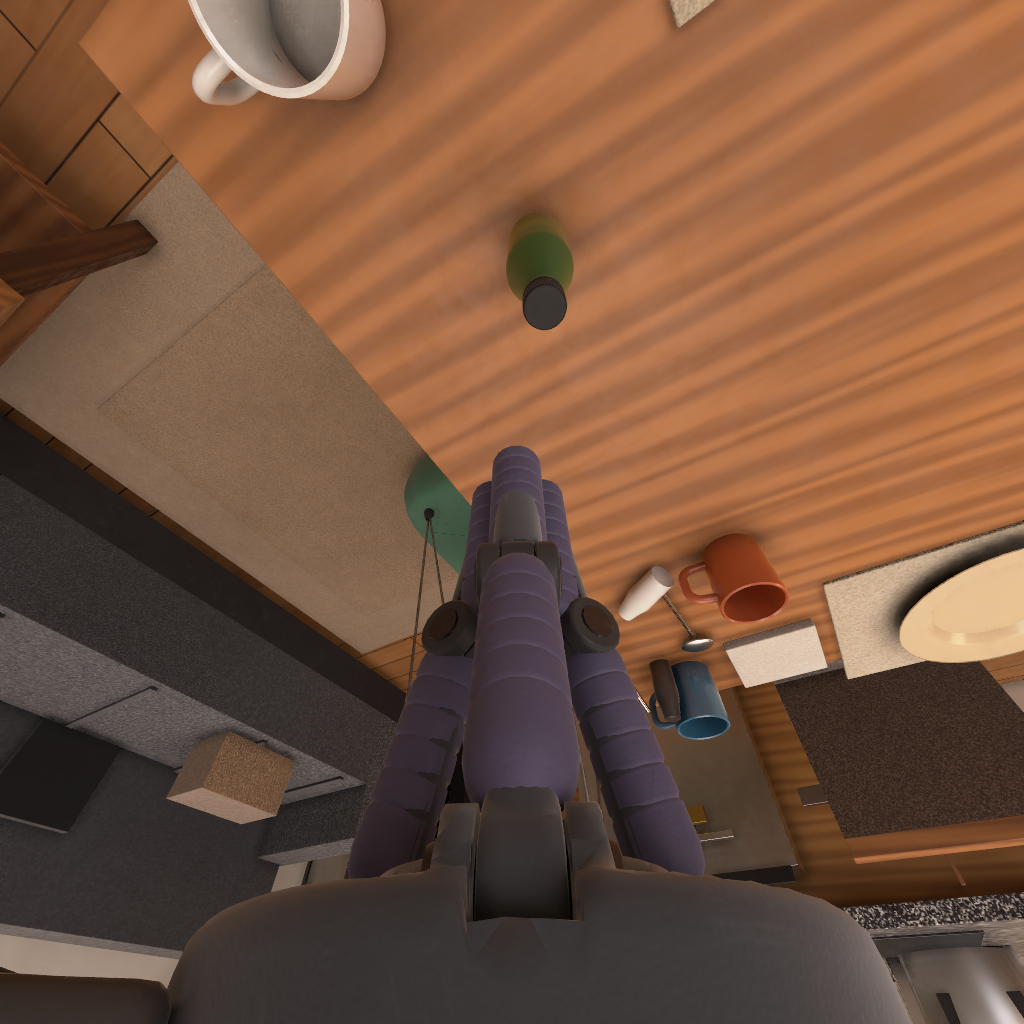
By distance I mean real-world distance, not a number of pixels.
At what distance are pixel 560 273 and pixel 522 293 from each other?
0.083 feet

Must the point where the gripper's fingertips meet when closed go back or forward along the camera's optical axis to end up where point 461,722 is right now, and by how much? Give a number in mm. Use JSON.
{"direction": "back", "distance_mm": 38}

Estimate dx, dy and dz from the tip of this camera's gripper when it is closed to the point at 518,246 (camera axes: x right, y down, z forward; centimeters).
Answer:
(0.3, -16.9, 16.3)

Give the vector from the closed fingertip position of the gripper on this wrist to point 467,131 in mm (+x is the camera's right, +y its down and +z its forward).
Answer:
(-34, -272, 199)

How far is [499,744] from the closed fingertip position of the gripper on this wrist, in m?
0.09

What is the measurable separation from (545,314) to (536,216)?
0.15 m

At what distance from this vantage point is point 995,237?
0.37 metres

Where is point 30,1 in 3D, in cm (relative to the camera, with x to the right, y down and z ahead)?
(-83.5, -88.5, 79.9)

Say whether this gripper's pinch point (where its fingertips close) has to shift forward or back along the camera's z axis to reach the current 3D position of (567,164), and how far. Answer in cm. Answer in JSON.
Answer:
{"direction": "forward", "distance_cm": 21.0}

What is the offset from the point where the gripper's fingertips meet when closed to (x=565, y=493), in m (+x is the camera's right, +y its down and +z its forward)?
(0.061, -0.020, 0.409)

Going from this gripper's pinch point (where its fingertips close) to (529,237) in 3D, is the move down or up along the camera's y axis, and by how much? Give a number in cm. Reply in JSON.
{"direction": "up", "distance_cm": 17.3}

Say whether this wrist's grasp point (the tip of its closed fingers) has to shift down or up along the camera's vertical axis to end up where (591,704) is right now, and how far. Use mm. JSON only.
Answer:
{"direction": "down", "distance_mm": 41}

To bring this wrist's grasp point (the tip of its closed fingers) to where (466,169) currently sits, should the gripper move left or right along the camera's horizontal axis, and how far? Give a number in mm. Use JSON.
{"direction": "left", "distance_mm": 36}

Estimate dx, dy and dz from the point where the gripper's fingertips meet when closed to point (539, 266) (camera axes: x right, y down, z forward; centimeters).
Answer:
(1.5, -14.3, 13.9)

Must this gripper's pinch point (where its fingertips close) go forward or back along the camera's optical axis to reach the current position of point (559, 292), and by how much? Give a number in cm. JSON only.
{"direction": "forward", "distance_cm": 10.9}

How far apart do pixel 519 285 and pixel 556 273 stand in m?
0.03

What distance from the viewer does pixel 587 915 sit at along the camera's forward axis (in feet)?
0.11

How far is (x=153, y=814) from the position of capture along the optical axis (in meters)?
1.62

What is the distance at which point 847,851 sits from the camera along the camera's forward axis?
146.4 cm

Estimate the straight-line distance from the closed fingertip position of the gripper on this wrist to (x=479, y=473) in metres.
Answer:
0.40
